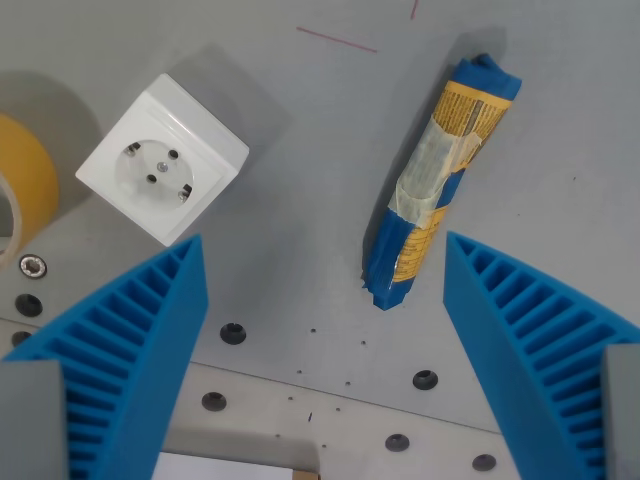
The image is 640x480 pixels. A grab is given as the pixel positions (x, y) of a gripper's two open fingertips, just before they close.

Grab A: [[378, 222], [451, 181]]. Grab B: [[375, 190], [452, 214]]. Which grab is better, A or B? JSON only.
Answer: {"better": "B", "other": "too_narrow"}

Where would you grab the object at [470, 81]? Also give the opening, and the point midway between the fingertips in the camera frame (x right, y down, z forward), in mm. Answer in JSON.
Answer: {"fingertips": [[378, 171], [463, 202]], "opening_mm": 55, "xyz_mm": [58, -35, 356]}

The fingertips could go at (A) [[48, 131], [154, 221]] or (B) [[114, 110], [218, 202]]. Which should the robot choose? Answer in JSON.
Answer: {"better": "B", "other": "finger_hits_object"}

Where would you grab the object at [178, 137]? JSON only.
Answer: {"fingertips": [[105, 106], [227, 205]]}

